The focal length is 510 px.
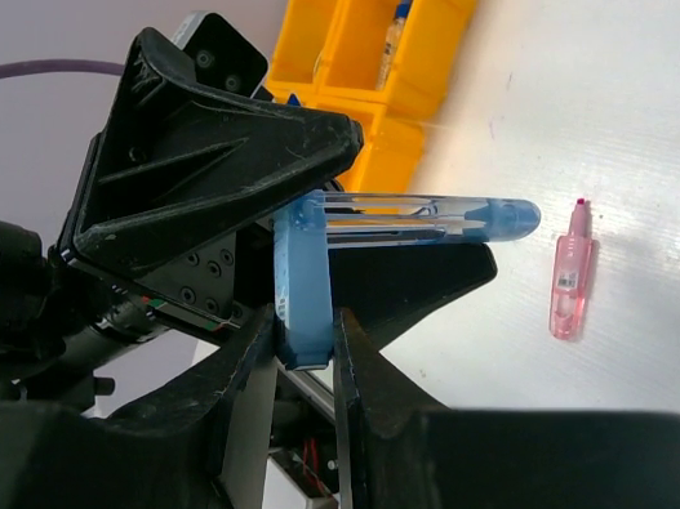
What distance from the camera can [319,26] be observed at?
2.201ft

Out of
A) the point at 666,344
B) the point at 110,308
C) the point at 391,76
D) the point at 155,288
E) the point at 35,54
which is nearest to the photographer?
the point at 155,288

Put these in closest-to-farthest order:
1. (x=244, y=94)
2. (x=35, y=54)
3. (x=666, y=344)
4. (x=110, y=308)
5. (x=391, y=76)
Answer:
(x=110, y=308), (x=244, y=94), (x=666, y=344), (x=391, y=76), (x=35, y=54)

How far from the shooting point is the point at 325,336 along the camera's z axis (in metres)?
0.115

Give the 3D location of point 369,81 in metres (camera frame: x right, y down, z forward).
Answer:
(0.035, -0.205, 0.601)

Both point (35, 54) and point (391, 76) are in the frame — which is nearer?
point (391, 76)

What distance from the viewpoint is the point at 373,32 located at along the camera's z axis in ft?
1.909

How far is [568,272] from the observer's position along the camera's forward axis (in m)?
0.409

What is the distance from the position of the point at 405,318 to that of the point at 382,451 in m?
0.150

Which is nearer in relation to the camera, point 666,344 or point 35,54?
point 666,344

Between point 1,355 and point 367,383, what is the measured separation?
0.202m

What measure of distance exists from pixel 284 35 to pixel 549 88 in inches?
13.84

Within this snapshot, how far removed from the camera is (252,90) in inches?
10.06

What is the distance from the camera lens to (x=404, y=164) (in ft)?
1.775

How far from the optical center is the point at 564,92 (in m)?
0.440

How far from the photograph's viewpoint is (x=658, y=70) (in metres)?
0.387

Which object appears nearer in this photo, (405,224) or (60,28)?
(405,224)

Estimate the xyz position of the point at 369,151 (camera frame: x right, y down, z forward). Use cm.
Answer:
(2.9, -10.2, 50.1)

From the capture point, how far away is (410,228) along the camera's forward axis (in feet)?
0.532

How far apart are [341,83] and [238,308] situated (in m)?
0.453

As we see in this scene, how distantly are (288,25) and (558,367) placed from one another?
51.5 centimetres

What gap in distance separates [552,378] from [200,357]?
1.955ft

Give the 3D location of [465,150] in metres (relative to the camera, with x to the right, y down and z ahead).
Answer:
(0.125, -0.105, 0.510)
